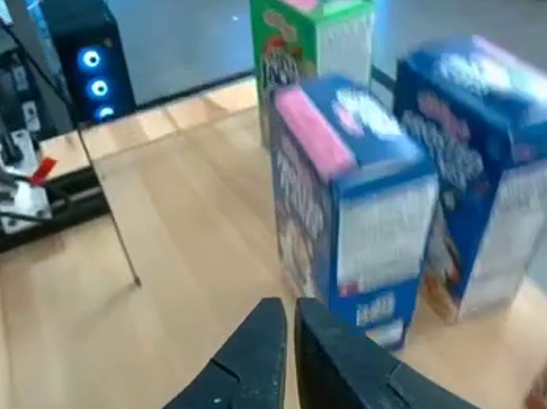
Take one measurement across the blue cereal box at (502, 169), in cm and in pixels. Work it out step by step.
Physical size ≈ 11.9 cm
Edge pixels: (481, 39), (521, 281)
Apparent size = √((521 - 481)² + (281 - 39)²) = 245 px
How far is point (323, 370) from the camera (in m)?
0.079
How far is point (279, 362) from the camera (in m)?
0.075
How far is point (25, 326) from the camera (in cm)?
47.5
